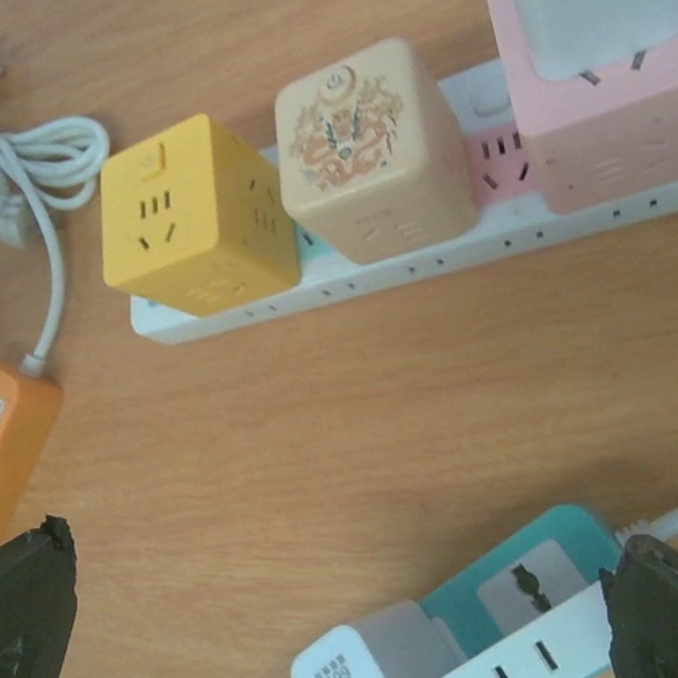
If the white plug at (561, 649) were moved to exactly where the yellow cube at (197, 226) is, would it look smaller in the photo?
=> yes
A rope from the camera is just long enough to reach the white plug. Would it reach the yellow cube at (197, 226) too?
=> no
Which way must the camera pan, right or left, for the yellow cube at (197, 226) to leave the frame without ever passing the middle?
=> right
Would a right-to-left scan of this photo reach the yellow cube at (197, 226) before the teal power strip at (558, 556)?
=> no
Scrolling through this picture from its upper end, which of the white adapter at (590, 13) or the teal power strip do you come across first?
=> the white adapter
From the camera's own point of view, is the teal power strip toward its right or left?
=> right
